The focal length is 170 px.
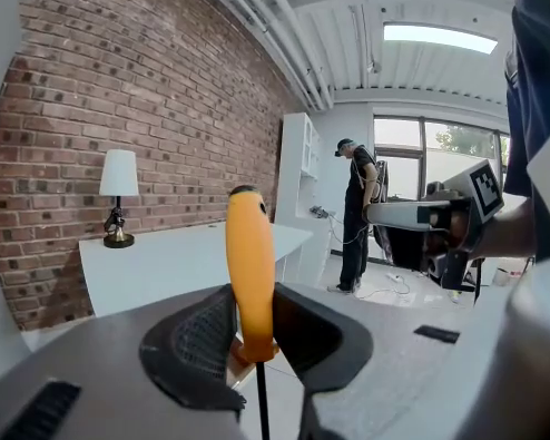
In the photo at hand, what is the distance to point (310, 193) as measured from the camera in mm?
2485

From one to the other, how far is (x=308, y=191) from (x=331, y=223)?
85.5cm

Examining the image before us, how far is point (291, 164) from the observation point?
1841 millimetres

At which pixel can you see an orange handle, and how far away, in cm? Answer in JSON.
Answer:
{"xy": [248, 265], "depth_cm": 9.0}

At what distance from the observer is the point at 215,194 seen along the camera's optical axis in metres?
1.16

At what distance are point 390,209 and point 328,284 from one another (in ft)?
6.57

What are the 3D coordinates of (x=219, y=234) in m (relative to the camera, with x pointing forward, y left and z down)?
(0.956, 0.322, 0.090)

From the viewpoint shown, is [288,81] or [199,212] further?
[288,81]

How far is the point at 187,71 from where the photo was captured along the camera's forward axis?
69.1cm

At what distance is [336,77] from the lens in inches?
85.14

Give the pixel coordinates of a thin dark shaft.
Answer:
[262, 401]

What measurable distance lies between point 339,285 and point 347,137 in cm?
246.2

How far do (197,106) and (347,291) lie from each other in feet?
7.02

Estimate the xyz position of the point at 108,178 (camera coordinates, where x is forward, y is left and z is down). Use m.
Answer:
(0.427, 0.607, -0.136)

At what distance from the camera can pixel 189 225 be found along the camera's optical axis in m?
1.00

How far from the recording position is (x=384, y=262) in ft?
8.51

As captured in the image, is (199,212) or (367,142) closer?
(199,212)

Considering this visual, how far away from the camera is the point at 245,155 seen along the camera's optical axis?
1394mm

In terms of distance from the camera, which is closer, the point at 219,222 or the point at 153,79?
the point at 153,79
